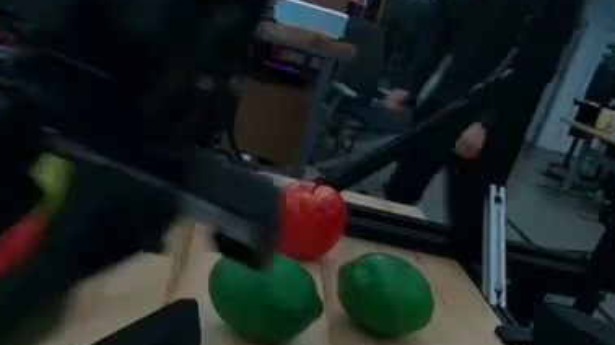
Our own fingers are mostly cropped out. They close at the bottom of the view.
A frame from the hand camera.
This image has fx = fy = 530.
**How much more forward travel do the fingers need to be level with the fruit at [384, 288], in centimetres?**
~30.4 centimetres.

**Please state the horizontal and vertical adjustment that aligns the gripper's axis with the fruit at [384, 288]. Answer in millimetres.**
35 millimetres right, 136 millimetres down.

